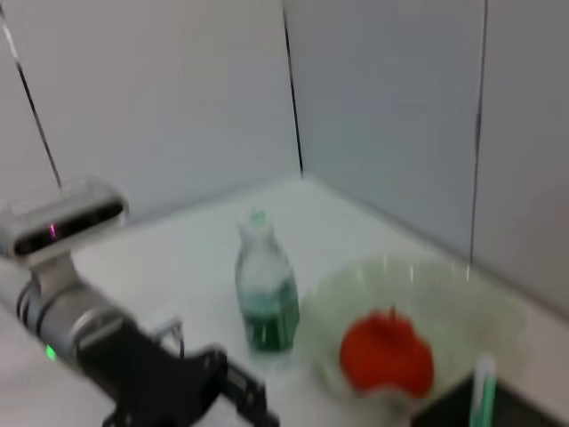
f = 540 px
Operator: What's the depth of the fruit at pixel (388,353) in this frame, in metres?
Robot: Depth: 0.495 m.
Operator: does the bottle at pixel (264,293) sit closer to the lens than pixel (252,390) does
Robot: No
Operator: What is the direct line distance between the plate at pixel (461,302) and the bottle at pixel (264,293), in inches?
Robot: Close to 8.7 in.
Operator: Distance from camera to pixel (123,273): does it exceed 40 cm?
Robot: Yes
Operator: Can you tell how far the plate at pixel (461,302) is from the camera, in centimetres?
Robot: It's 57.8 cm away.
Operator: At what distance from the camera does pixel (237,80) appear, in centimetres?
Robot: Depth: 88.3 cm.
